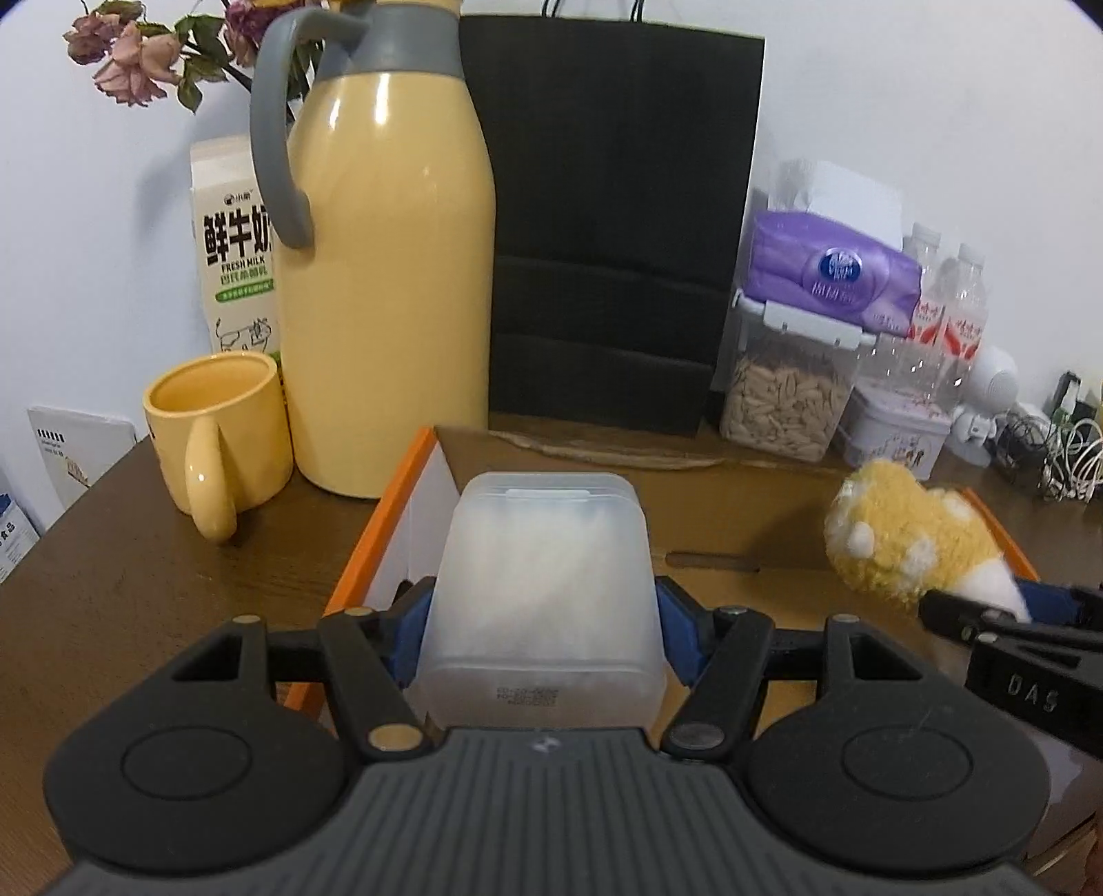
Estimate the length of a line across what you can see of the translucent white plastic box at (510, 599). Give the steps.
Actual size ≈ 5.6 cm
Edges: (431, 599), (656, 601)
Apparent size = √((656 − 431)² + (601 − 599)²) = 225 px
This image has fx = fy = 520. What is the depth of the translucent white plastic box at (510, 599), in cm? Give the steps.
Distance from the camera = focal length × actual size / apparent size = 520 × 5.6 / 225 = 12.9 cm
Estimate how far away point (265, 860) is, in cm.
3.4
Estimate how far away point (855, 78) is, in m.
0.325
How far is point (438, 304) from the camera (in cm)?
26.9
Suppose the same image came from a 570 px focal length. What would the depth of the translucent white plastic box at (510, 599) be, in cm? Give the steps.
Distance from the camera = focal length × actual size / apparent size = 570 × 5.6 / 225 = 14.2 cm
